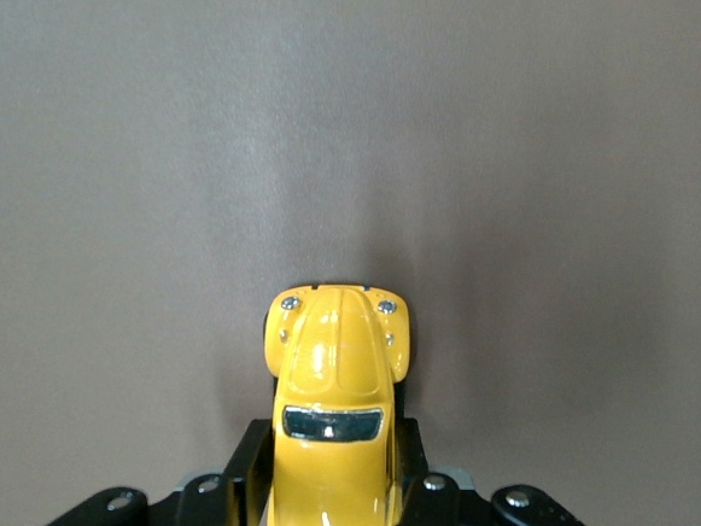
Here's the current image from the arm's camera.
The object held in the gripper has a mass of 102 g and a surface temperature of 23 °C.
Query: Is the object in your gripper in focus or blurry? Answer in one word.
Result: Focused
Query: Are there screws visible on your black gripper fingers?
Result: Yes, there are metal screws visible on the black gripper fingers.
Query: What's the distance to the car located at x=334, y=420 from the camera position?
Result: About 13.3 centimetres from the camera.
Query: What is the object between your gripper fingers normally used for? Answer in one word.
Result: Play
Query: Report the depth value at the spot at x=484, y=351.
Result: Maybe 16.2 centimetres.
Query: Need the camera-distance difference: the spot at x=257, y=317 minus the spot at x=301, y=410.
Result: Around 2.9 centimetres deeper.
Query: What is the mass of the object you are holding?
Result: The object you are holding has a mass of 102 g.
